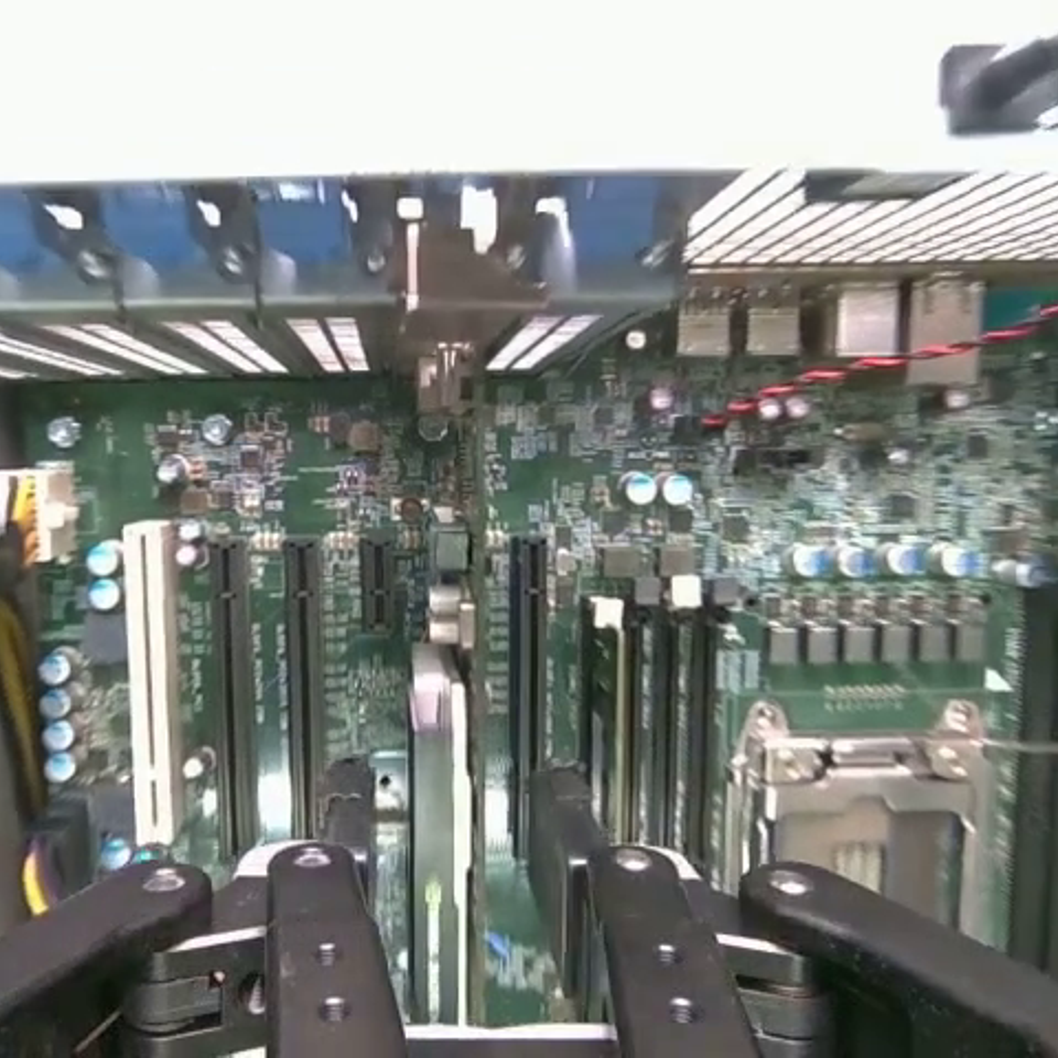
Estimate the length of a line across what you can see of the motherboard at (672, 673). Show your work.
Physical size ≈ 27.3 cm
Edge pixels: (45, 715), (1024, 650)
Size in pixels = √((1024 - 45)² + (715 - 650)²) = 981 px
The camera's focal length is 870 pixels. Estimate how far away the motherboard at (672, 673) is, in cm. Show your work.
Distance from the camera = focal length × physical size / size in pixels = 870 × 27.3 / 981 = 24.2 cm
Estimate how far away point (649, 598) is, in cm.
22.2
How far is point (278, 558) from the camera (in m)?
0.239
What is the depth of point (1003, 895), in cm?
24.7
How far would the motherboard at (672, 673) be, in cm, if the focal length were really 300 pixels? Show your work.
Distance from the camera = focal length × physical size / size in pixels = 300 × 27.3 / 981 = 8.3 cm
